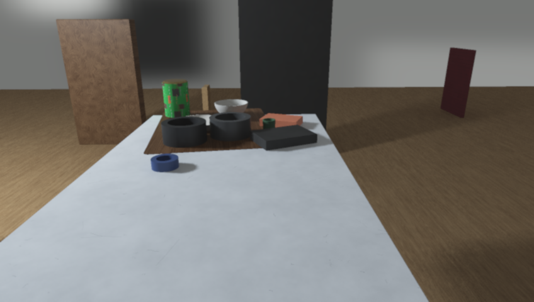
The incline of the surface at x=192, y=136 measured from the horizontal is 90 degrees.
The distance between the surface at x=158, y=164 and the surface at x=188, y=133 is 5.9 inches.
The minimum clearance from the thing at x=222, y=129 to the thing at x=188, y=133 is 0.4 inches.
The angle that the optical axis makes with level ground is 19 degrees.
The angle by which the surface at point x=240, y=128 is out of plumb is 0 degrees.
